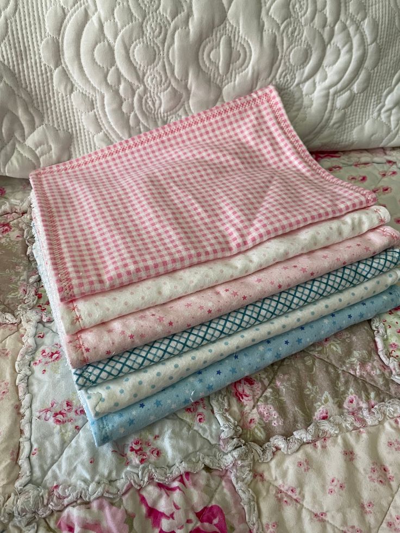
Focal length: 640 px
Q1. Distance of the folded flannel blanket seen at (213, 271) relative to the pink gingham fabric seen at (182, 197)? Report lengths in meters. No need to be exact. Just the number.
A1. 0.08

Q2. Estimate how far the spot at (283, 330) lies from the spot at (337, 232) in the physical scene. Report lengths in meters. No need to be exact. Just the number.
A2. 0.09

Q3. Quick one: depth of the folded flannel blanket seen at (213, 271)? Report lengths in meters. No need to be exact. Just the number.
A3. 0.45

